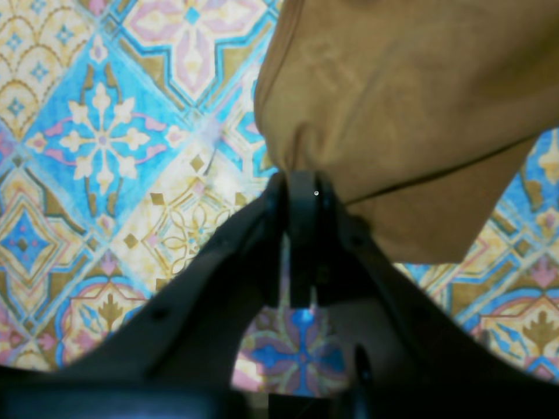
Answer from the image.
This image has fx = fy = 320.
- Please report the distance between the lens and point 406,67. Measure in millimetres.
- I'd estimate 146 mm.
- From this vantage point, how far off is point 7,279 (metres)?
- Roughly 0.227 m from the viewpoint.
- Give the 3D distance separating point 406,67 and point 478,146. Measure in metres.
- 0.050 m
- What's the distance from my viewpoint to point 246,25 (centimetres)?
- It's roughly 17.9 cm from the lens.
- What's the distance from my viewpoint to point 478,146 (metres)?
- 0.142 m from the camera.
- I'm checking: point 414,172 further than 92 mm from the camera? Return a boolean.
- true
